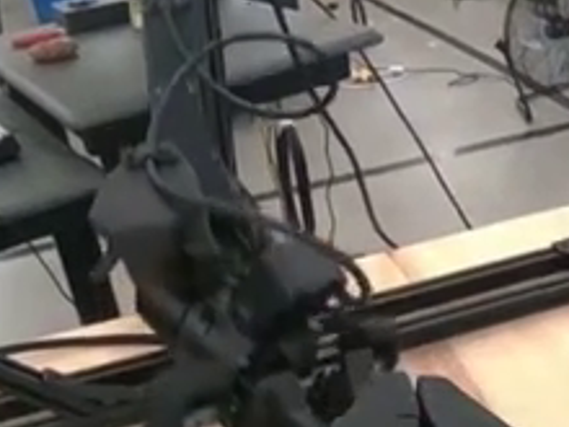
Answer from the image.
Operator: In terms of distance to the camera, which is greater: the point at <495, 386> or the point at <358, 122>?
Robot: That would be the point at <358, 122>.
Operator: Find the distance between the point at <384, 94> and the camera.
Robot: The camera is 3.89 metres from the point at <384, 94>.
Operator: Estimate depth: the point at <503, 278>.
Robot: 0.80 metres.
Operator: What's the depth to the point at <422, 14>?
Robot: About 4.81 metres from the camera.
